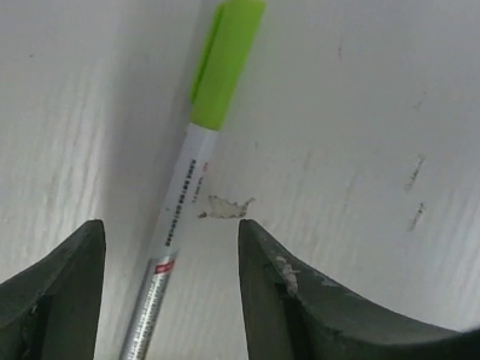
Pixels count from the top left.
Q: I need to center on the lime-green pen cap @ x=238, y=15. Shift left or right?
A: Right
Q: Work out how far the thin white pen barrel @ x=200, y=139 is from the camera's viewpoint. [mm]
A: 152 mm
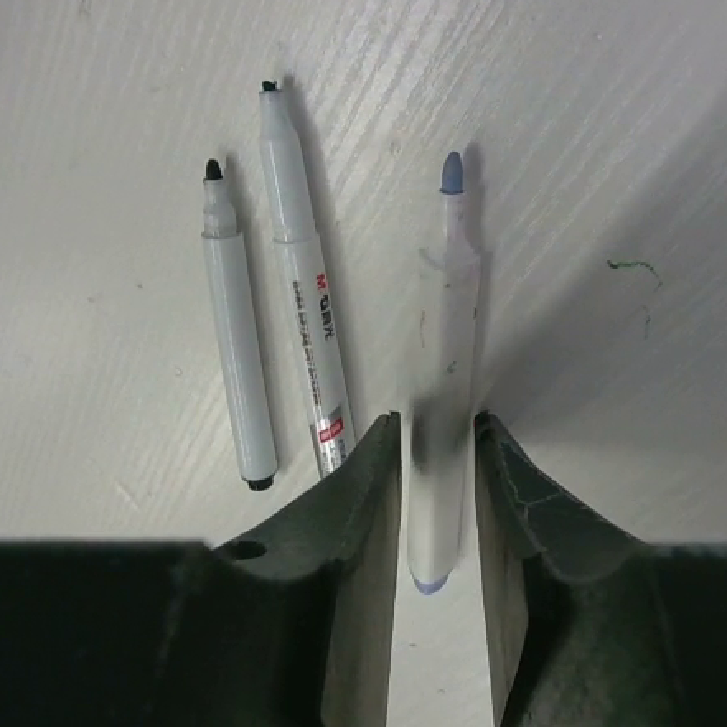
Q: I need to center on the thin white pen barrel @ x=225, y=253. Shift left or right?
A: Left
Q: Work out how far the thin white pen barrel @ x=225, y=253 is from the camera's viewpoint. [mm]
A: 142 mm
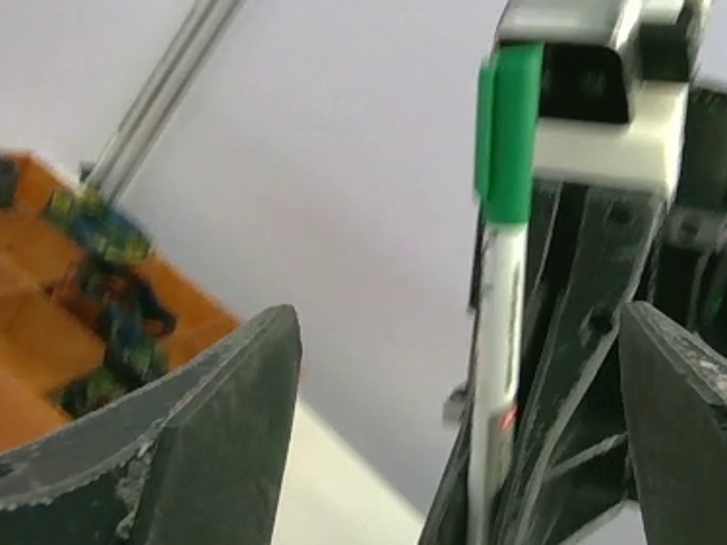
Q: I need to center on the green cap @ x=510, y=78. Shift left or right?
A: Right
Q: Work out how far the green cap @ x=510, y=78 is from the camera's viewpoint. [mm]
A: 168 mm
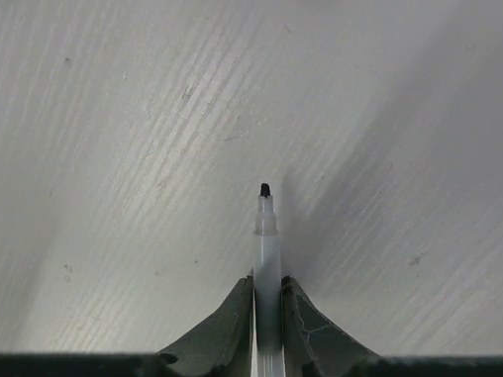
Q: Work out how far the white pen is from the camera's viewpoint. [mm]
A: 125 mm
